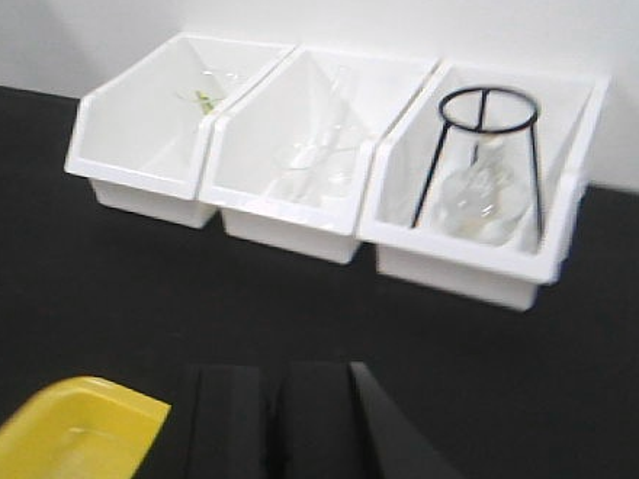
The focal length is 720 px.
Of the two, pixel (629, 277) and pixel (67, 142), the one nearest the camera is pixel (629, 277).
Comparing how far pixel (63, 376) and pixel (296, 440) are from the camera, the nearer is pixel (296, 440).
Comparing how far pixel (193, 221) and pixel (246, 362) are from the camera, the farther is pixel (193, 221).
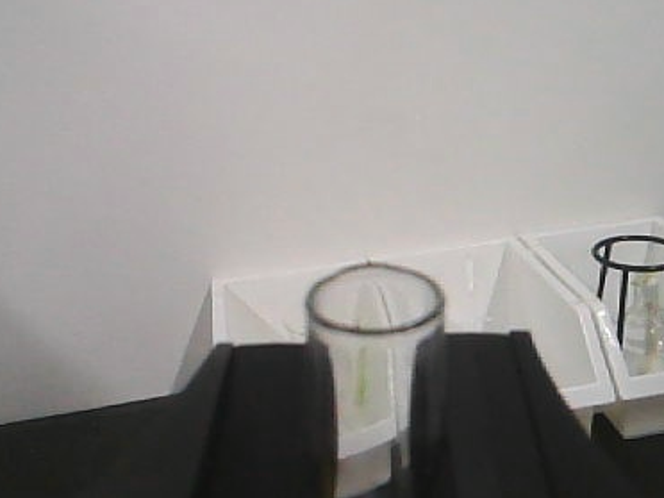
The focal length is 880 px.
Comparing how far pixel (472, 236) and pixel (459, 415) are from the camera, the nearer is pixel (459, 415).
